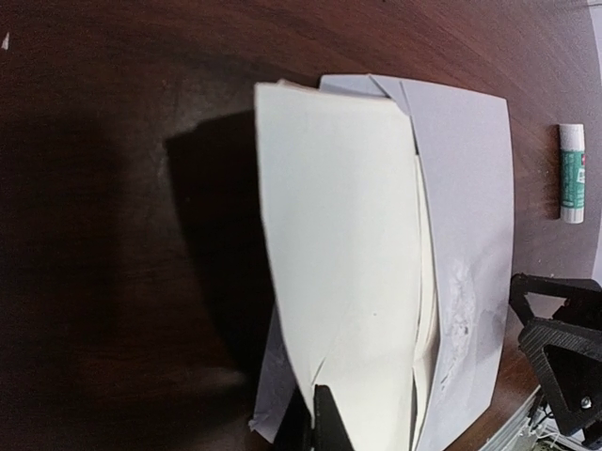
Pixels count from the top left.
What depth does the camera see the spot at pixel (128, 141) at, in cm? 6.4
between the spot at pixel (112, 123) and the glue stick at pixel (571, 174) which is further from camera glue stick at pixel (571, 174)
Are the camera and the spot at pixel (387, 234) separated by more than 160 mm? no
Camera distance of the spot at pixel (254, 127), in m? 0.080
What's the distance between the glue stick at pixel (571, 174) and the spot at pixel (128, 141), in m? 0.307
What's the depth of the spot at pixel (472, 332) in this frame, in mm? 159
